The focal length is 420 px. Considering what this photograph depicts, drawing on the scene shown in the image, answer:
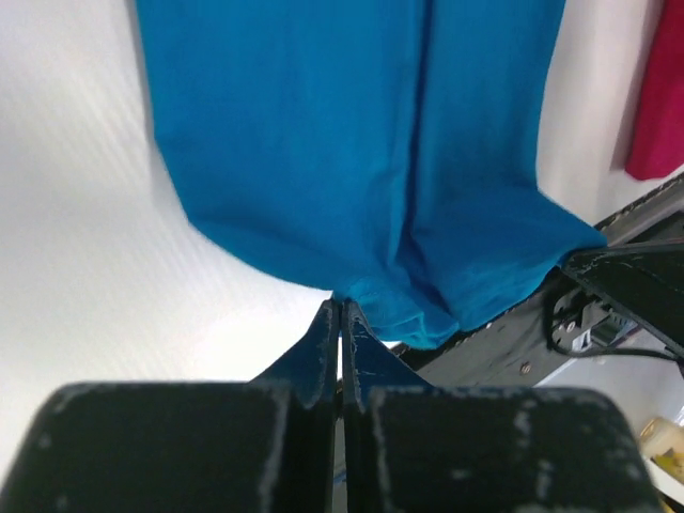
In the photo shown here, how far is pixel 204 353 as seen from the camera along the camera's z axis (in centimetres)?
22.5

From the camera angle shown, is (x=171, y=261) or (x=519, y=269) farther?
(x=519, y=269)

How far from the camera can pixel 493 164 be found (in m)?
0.263

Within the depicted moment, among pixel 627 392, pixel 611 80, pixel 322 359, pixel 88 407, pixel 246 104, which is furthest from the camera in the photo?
pixel 627 392

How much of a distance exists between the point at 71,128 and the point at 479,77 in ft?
0.684

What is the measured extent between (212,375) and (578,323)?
0.338 meters

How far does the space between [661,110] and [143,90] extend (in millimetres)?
362

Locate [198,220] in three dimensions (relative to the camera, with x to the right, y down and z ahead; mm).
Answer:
(-70, -21, 191)

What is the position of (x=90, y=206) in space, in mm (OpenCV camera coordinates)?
(-109, -25, 172)

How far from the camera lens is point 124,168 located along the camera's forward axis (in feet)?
0.563

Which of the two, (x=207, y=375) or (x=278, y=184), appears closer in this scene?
(x=278, y=184)

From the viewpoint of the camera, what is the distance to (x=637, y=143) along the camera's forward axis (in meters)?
0.337

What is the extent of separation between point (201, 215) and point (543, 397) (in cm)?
18.2

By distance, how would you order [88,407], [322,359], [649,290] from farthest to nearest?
[649,290], [322,359], [88,407]

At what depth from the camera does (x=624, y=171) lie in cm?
35.9

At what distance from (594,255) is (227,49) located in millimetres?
212

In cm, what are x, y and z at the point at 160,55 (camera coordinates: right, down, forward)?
(-7.4, -8.3, 15.8)

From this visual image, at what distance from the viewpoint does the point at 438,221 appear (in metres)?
0.253

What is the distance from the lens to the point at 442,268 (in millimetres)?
233

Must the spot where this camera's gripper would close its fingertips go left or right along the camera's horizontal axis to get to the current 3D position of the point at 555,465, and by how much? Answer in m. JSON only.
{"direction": "right", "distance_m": 0.017}

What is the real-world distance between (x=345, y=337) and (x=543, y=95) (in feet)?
0.779

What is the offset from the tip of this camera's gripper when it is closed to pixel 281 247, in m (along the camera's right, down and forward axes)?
(-0.032, -0.027, 0.059)

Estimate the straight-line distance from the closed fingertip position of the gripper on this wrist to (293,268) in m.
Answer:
0.069

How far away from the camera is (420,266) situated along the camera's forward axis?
24.7 cm

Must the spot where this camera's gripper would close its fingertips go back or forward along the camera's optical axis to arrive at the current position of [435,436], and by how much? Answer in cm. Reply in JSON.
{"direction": "back", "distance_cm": 11.9}

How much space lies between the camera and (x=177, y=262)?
0.199 meters
